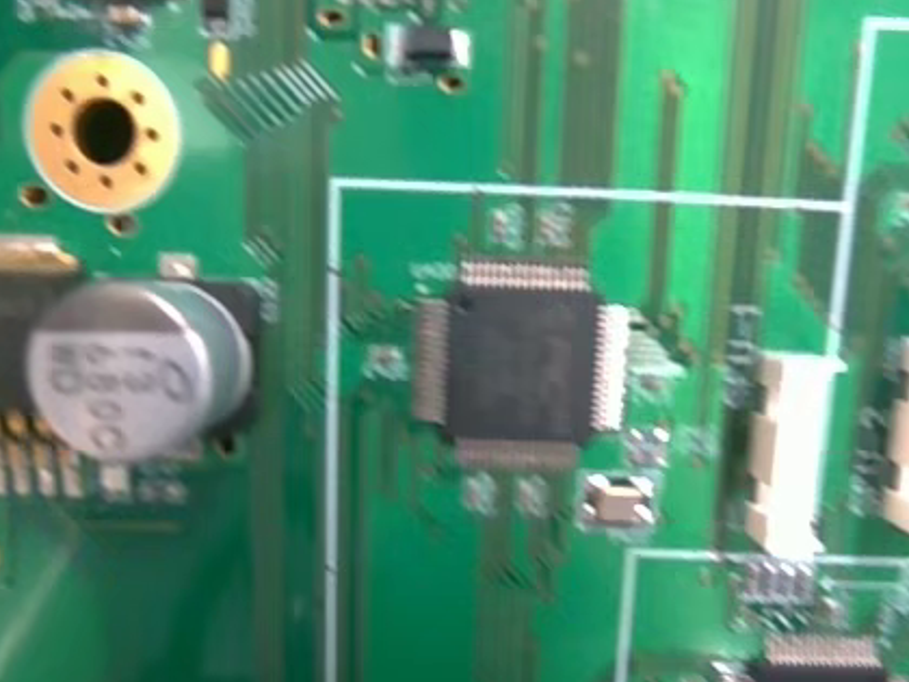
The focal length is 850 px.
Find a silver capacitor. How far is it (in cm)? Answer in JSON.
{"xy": [102, 371], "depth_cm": 4.5}
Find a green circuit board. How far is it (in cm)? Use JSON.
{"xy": [589, 328], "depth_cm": 5.5}
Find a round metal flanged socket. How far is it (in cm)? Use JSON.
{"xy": [91, 130], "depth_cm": 5.3}
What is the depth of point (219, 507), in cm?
5.7
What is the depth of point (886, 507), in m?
0.057
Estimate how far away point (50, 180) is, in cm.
5.3
